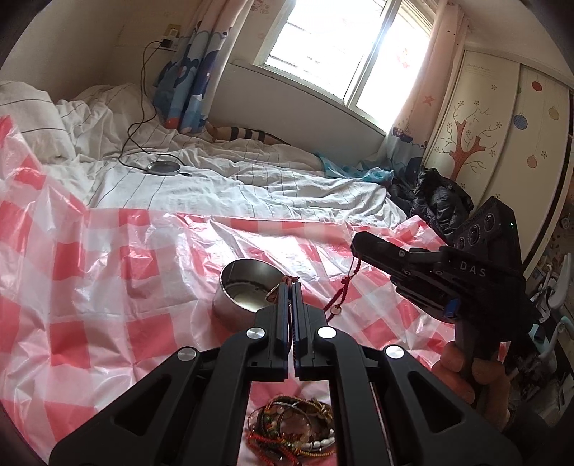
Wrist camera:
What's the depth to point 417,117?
~45.2 in

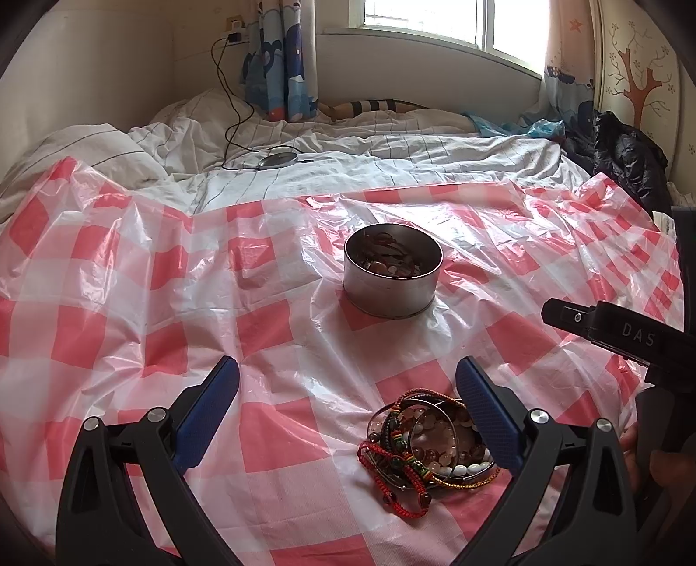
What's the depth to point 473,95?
~36.4 in

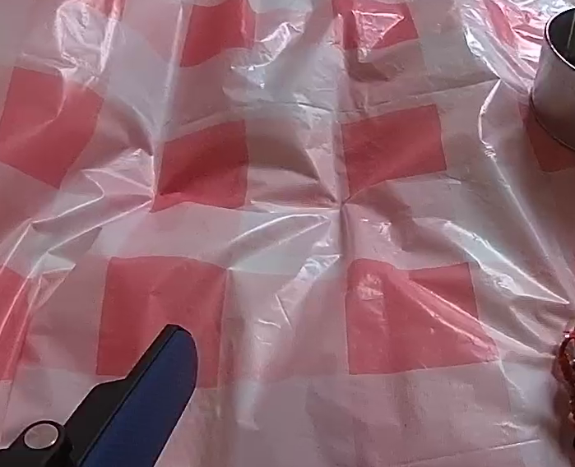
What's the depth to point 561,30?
~10.0 in

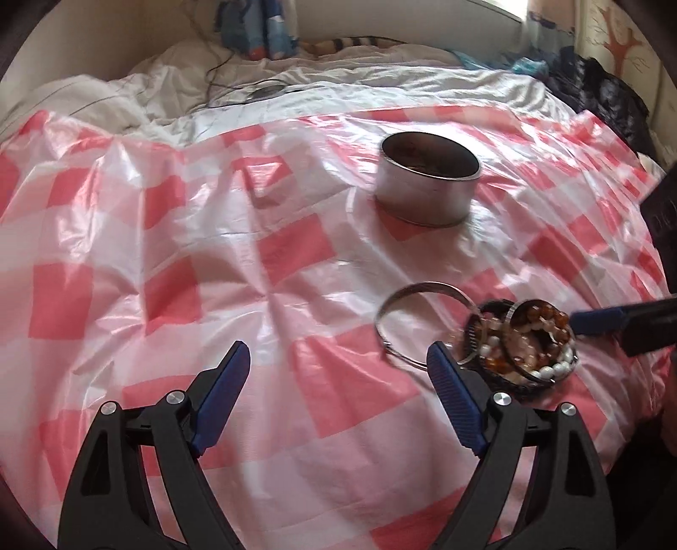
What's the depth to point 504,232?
~7.8 in

